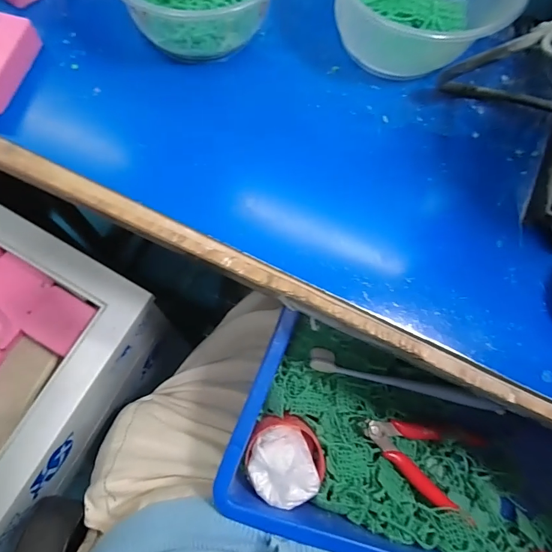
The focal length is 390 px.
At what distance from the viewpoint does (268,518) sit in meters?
0.309

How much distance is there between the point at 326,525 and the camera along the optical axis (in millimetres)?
320

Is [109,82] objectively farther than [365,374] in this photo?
No

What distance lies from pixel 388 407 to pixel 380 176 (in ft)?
0.680

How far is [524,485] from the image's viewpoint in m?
0.371

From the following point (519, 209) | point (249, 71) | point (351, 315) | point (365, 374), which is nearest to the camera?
point (351, 315)

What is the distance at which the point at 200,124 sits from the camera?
13.58 inches

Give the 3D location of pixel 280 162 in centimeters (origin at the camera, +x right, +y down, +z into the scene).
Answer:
(0.2, -10.6, 35.7)

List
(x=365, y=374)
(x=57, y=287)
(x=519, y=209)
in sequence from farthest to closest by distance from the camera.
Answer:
(x=57, y=287) → (x=365, y=374) → (x=519, y=209)

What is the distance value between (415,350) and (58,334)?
353 millimetres

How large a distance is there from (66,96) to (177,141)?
0.319 ft

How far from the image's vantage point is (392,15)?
1.005 feet

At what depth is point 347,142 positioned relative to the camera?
32.2cm

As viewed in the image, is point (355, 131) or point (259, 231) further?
point (259, 231)

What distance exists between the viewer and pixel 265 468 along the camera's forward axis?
32.1 cm

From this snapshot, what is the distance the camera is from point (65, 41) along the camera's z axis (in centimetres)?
28.8

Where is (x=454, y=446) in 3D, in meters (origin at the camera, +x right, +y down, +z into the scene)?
(0.156, 0.152, 0.364)

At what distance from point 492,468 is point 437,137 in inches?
11.59

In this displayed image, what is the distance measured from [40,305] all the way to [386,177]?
0.376 meters

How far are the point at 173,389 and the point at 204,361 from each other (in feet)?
0.179

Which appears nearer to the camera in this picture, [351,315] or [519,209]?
[351,315]

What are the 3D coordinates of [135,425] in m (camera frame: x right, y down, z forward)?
(-0.155, 0.162, 0.412)

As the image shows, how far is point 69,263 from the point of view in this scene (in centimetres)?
39.1
